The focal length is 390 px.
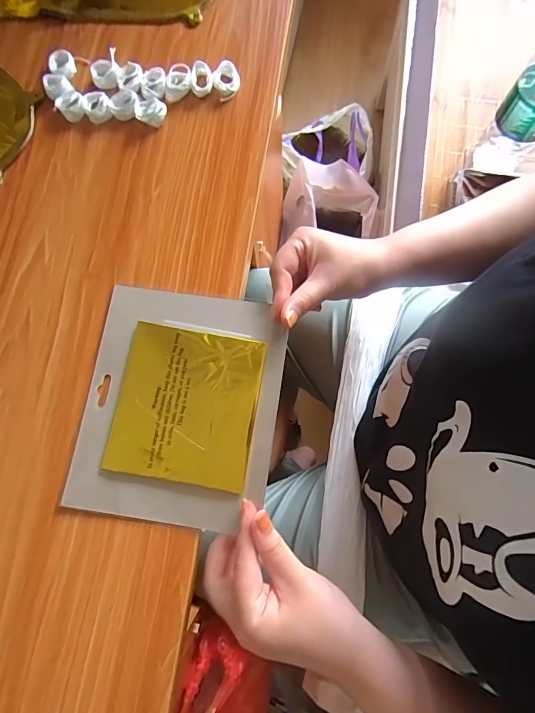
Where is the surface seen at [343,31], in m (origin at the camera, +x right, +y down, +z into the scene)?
(0.232, -0.994, 1.191)

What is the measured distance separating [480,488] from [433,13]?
3.539 ft

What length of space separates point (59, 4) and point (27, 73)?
4.46 inches

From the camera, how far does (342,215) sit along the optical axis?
1037mm

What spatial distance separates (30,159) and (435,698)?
22.67 inches

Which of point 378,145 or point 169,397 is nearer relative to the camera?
point 169,397

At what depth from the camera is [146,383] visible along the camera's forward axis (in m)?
0.334

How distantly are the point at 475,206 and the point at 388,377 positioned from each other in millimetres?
195

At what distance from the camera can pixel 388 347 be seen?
20.82 inches

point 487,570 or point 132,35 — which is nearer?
point 487,570

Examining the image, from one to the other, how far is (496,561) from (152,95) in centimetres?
48.7

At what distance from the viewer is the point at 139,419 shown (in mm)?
327

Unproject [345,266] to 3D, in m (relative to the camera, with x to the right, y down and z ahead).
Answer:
(0.067, -0.077, 0.339)

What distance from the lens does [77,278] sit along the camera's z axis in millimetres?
365

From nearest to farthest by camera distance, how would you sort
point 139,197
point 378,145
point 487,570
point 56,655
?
point 487,570, point 56,655, point 139,197, point 378,145

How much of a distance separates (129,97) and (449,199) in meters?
0.620

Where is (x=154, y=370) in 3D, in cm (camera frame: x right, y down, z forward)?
(-9.7, 1.2, 33.6)

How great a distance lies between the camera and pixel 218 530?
310mm

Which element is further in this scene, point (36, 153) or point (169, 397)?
point (36, 153)

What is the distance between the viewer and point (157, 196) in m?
0.383

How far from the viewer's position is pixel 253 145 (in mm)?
391

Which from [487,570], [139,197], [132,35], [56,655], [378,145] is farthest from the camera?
[378,145]

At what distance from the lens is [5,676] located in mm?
299
